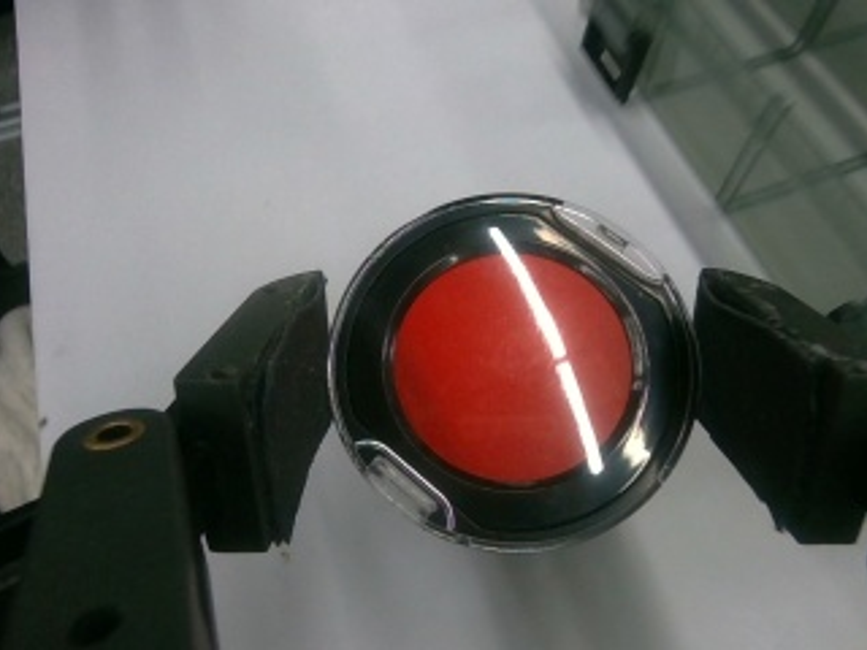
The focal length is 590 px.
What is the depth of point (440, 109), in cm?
18.9
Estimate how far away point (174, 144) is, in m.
0.185
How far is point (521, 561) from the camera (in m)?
0.129
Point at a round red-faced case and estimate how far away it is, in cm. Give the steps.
Position in the image: (513, 350)
Edges: (331, 372), (694, 372)
Apparent size = 694 - 331 = 363 px
Actual size ≈ 5.5 cm
Depth = focal length * actual size / apparent size = 590 * 5.5 / 363 = 8.9 cm
